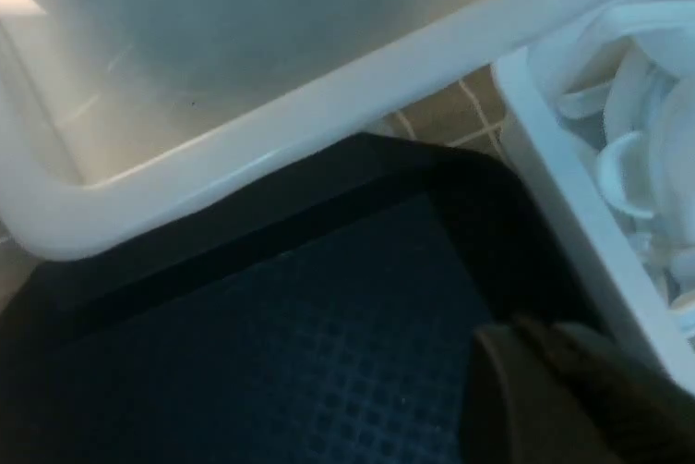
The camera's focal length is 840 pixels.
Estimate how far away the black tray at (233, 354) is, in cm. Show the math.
Real span ≈ 27.8 cm
Edges: (4, 313), (592, 309)
Span in the image = √((592 - 4)² + (313 - 309)²) = 588 px
Distance from the camera = focal length × real span / span in the image = 840 × 27.8 / 588 = 39.7 cm
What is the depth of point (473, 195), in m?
0.426
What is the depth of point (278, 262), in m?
0.412
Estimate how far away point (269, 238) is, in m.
0.400
